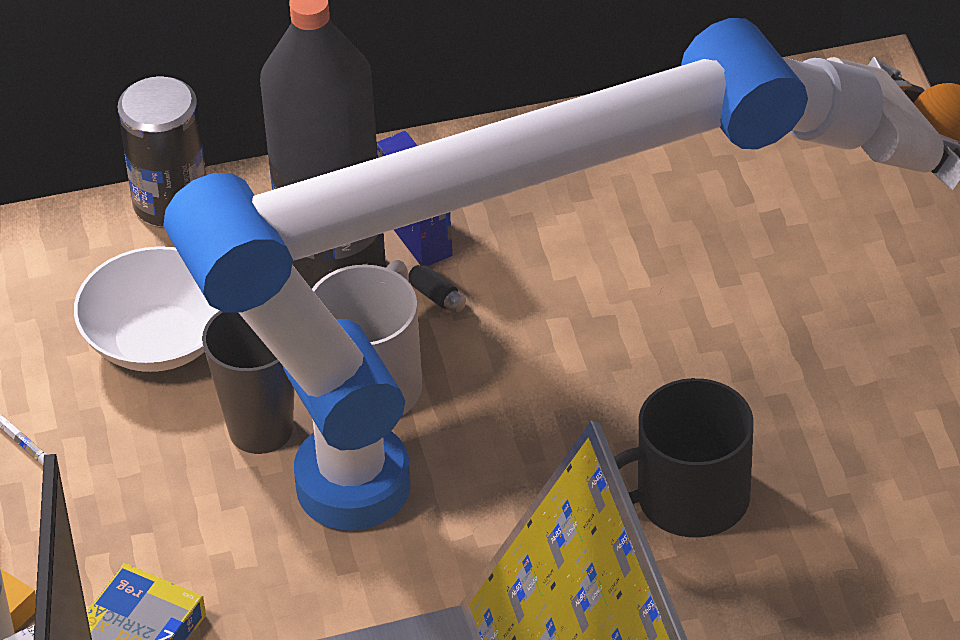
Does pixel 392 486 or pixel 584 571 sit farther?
pixel 392 486

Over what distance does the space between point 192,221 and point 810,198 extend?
68.5 centimetres

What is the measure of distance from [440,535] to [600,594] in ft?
0.83

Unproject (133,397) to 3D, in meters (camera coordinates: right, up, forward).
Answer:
(-0.283, -0.063, 2.727)

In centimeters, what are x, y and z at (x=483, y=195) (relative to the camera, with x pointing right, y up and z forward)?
(0.3, 9.1, 245.0)

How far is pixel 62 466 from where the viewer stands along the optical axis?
2.68 metres

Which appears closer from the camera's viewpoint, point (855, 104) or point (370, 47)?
point (855, 104)

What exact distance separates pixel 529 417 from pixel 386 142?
0.899ft

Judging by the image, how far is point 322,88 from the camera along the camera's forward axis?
2.60 metres

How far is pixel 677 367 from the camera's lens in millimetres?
2731

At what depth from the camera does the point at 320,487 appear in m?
2.61

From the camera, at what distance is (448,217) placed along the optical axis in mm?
2787

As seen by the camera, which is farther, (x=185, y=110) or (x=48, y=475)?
(x=185, y=110)

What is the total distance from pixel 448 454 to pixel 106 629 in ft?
1.05

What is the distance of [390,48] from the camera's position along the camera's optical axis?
312.9 centimetres

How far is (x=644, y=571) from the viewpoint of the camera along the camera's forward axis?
235.6 cm

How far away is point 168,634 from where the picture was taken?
2.53m

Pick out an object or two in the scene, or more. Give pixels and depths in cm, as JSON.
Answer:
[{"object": "can", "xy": [160, 143], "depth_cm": 277.8}, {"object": "bowl", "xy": [143, 310], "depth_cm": 278.6}]
